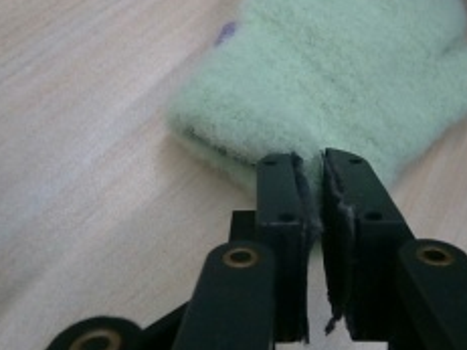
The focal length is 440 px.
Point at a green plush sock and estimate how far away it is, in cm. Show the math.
Location: (348, 69)
Edges: (241, 12), (431, 142)
Size in the image = sqrt((431 - 241)**2 + (142 - 12)**2) = 230 px
Actual size ~ 6.6 cm
Distance from the camera = focal length * actual size / size in the image = 440 * 6.6 / 230 = 12.6 cm
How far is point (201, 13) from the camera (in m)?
0.14
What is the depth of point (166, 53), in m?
0.13
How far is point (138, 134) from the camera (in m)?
0.12
